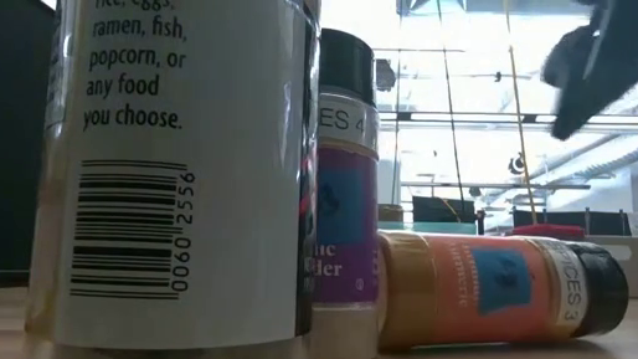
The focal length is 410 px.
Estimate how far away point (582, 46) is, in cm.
27.9
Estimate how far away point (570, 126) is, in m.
0.257
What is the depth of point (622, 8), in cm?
19.6
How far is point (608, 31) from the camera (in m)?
0.198
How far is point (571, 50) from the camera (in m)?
0.276
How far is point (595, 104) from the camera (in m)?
0.259
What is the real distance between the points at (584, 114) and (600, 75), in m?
0.065
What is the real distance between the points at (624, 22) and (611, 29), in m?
0.006
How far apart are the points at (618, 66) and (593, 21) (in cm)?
10.2
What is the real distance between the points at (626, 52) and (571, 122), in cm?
6.5
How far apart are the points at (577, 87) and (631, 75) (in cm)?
3.4
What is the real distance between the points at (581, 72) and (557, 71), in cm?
2.4
